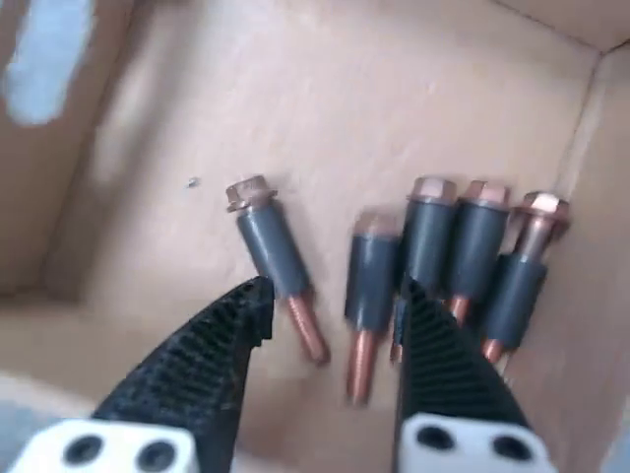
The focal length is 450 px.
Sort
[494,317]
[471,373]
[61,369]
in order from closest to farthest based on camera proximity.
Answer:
1. [471,373]
2. [61,369]
3. [494,317]

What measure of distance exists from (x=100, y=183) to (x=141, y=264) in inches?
1.35

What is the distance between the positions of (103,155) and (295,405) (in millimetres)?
119

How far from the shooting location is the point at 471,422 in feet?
0.265

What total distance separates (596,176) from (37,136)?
194mm

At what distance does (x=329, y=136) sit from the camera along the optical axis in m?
0.172

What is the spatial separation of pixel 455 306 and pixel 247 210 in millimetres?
83

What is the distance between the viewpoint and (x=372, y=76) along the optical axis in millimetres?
171

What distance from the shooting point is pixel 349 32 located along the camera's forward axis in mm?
171

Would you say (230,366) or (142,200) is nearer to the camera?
(230,366)

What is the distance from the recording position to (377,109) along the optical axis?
17.2 centimetres

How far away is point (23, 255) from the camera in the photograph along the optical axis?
0.158 m

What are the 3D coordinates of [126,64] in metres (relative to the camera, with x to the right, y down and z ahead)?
(-0.069, -0.063, 0.170)

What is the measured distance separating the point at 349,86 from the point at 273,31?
0.118ft

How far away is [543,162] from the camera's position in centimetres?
17.3

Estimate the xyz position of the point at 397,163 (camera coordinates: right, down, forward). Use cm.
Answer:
(3.4, -2.6, 17.2)

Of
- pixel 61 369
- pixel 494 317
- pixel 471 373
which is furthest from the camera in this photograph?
pixel 494 317

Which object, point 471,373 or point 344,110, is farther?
point 344,110

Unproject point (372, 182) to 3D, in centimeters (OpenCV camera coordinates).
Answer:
(2.5, -1.9, 17.2)

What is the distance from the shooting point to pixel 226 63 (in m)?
0.171

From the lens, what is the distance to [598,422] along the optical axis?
0.128 m

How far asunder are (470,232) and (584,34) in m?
0.088

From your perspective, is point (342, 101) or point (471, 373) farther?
point (342, 101)
